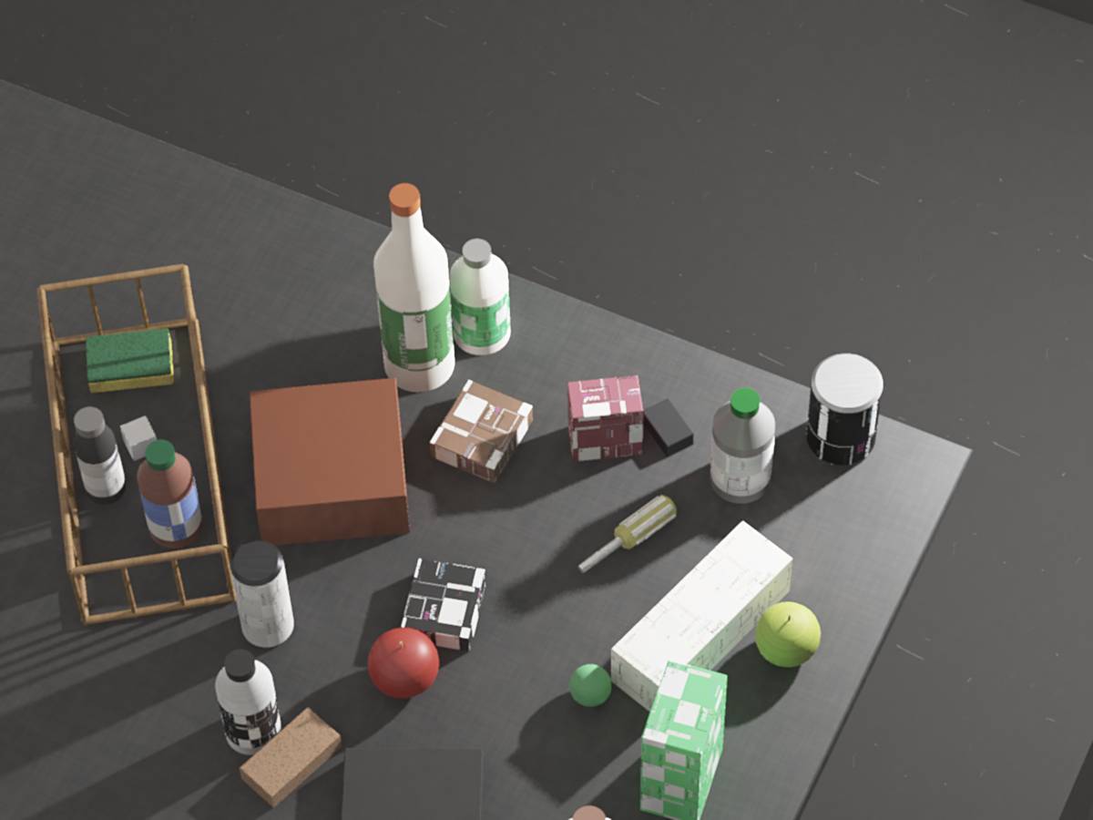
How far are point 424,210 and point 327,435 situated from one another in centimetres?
116.8

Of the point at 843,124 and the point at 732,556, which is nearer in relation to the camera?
the point at 732,556

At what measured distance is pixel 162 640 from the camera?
3264 mm

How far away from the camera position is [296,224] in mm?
3555

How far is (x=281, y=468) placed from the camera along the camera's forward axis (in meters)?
3.289

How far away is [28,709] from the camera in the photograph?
3.223 meters

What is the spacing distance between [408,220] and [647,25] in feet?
4.857

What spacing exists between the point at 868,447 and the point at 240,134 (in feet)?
4.803

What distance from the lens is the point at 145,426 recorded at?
3.374 metres

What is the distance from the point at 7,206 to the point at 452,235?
0.964 m

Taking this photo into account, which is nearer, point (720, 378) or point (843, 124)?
point (720, 378)

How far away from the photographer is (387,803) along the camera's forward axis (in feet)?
10.270

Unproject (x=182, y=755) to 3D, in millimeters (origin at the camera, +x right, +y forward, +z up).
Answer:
(-366, 3191, -348)

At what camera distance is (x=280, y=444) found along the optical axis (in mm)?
3305

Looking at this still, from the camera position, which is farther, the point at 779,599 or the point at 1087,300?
the point at 1087,300

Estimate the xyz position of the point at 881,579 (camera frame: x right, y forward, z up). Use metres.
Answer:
(0.347, 3.290, -0.175)

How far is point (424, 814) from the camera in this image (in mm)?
3123
